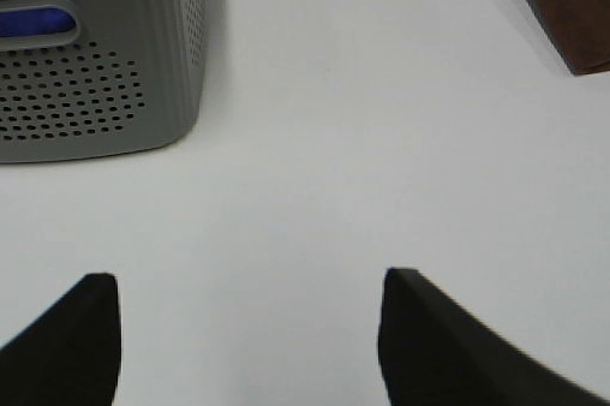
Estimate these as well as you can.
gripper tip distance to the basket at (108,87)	32.1 centimeters
